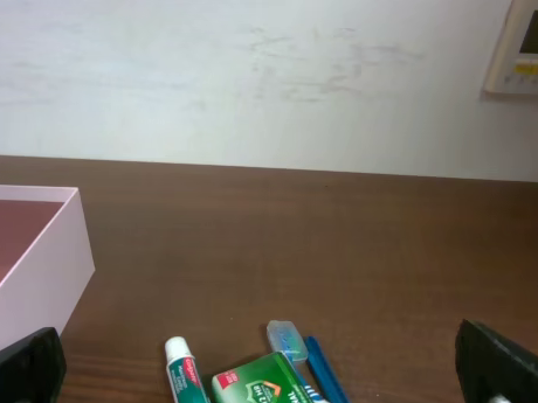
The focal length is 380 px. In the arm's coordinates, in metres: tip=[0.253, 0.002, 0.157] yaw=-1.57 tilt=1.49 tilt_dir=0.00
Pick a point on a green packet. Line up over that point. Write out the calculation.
Green packet: pixel (257, 389)
Going straight down, the gripper lands: below the image
Error right in the image ≈ 0.013 m
Error up in the image ≈ 0.089 m
Image right, in the arm's axes = (cos(yaw), sin(yaw)) = (cos(-1.57), sin(-1.57)) = (0.001, -1.000)
Image up, in the arm's axes = (-sin(yaw), cos(yaw)) = (1.000, 0.001)
Move = error right × image right + error up × image up = 0.013 × (0.001, -1.000) + 0.089 × (1.000, 0.001) = (0.089, -0.013) m
Target = tip + move = (0.253, 0.002) + (0.089, -0.013) = (0.342, -0.011) m
Distance to move = √(0.089² + (-0.013)²) = 0.090 m
Lined up before moving (within 0.02 m)? 0.090 ≥ 0.02, so no
